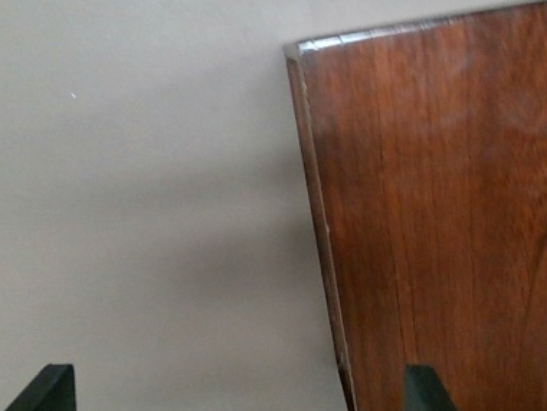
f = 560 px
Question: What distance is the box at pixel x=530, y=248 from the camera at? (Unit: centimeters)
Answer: Looking through the camera, the box at pixel x=530, y=248 is about 34.7 centimeters away.

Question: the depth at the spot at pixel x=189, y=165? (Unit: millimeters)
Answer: The estimated depth of the spot at pixel x=189, y=165 from the camera is 536 millimeters.

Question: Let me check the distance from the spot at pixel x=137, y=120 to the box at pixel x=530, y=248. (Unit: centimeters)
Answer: Taking depth into account, the spot at pixel x=137, y=120 and the box at pixel x=530, y=248 are 35.4 centimeters apart.

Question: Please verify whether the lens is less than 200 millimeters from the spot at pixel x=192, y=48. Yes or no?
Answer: No

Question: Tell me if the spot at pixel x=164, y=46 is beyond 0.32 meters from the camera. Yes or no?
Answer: Yes

